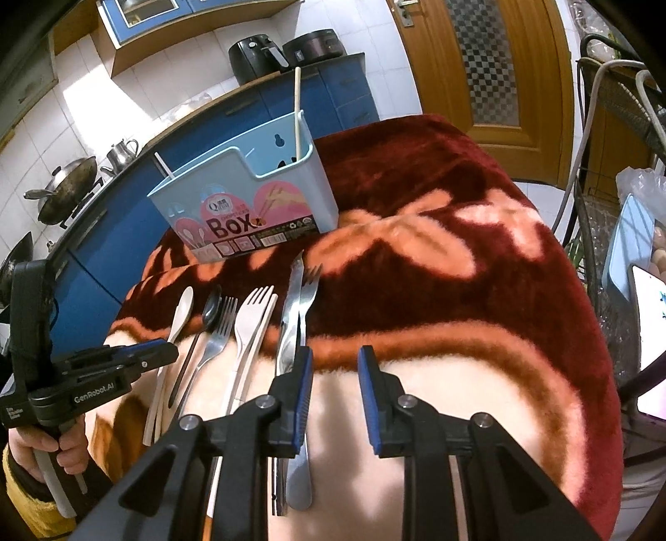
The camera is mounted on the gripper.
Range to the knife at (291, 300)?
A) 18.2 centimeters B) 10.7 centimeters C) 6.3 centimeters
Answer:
A) 18.2 centimeters
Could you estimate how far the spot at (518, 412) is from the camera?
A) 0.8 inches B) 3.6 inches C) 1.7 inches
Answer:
B) 3.6 inches
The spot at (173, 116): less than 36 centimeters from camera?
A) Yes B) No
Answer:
B) No
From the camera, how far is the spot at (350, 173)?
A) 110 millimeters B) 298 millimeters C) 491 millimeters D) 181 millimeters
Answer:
B) 298 millimeters
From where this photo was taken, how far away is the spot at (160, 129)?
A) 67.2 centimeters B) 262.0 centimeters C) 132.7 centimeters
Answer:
A) 67.2 centimeters
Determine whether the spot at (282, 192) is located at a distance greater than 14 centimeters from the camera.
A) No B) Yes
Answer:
B) Yes
